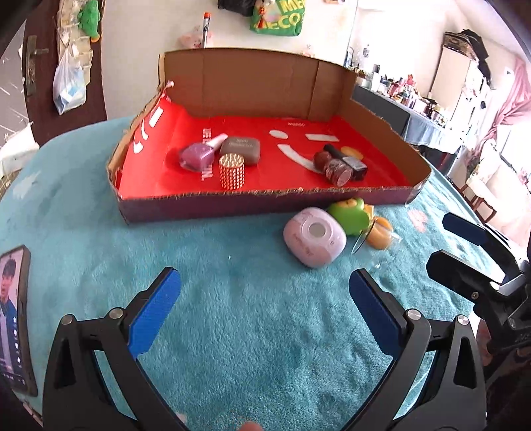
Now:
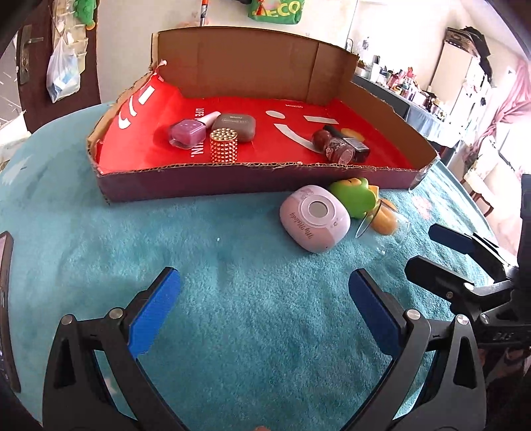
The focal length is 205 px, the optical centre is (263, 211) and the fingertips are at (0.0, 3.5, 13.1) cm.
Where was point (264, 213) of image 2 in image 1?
[269, 233]
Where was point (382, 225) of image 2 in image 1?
[377, 241]
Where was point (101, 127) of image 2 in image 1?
[118, 154]
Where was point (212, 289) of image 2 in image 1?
[226, 300]
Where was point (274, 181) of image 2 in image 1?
[278, 205]
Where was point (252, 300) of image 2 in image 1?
[259, 309]
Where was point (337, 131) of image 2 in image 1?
[337, 151]
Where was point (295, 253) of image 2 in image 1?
[297, 269]
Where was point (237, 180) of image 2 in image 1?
[245, 204]
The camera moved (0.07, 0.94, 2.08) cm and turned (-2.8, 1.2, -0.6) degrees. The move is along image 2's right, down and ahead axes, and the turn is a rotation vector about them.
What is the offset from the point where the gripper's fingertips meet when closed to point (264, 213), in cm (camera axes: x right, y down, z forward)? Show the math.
Match in image 1: (269, 233)
Lens distortion: small
Corrected for the turn = (269, 233) rotated by (2.8, -1.2, 0.6) degrees = (265, 223)
Disparity in y = 223 - 213 = 10 px
Pixels from centre = 223 - 211 = 12 px
Depth = (focal length × move down - pixels from centre × move ahead) / disparity = (205 × 0.94 - 12 × 2.08) / 10 = (192.7 - 24.96) / 10 = 167.74 / 10 = 16.8 cm
Right of the camera = (x - centre x) × depth / focal length = (264 - 263) × 16.8 / 205 = 0.1 cm
Down from the camera = (y - centre y) × depth / focal length = (213 - 211) × 16.8 / 205 = 0.2 cm
Offset = (right, down, depth) - fingertips = (0.1, 0.2, 16.8) - (0.0, 3.5, 13.1) = (0.1, -3.3, 3.7) cm
Would the fingertips close on that exact spot? no
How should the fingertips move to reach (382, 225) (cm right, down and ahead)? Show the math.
Match in image 1: (377, 241)
Lens distortion: too large to triangulate
Estimated depth ≈ 16.6 cm
Right of the camera ≈ 11.0 cm
Down from the camera ≈ 1.3 cm
Offset = (right, down, depth) - fingertips = (11.0, 1.3, 16.6) - (0.0, 3.5, 13.1) = (11.0, -2.2, 3.5) cm
Would the fingertips close on that exact spot? no
